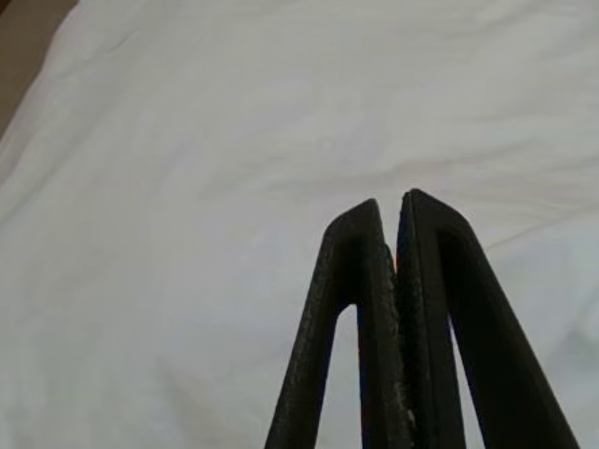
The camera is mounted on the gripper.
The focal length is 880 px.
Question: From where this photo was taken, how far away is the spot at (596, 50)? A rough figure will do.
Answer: approximately 21 inches

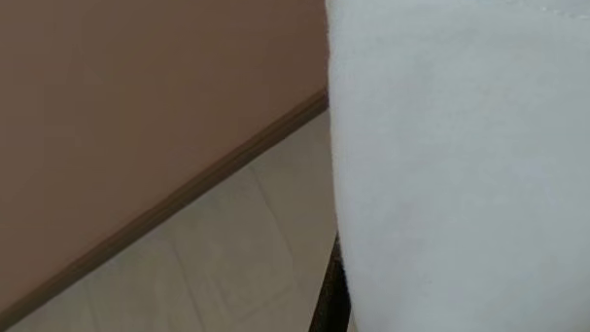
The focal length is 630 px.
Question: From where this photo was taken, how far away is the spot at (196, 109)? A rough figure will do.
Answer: approximately 38 inches

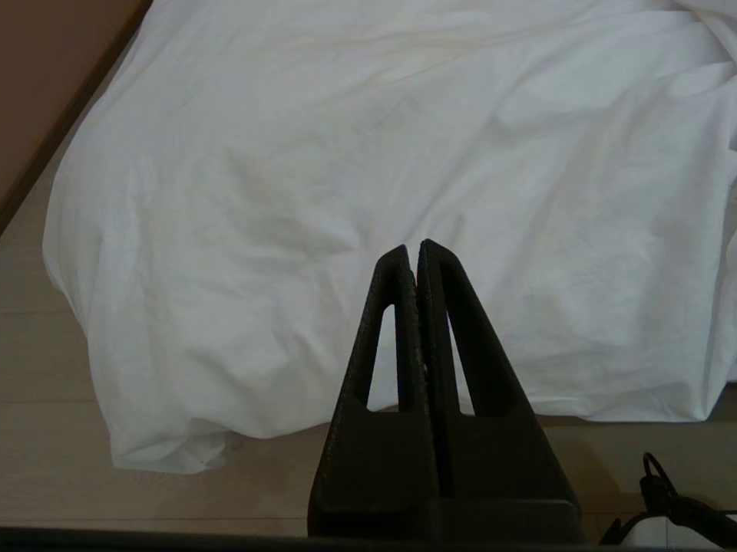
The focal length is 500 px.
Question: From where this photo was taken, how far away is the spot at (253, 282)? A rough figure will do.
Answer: approximately 14 inches

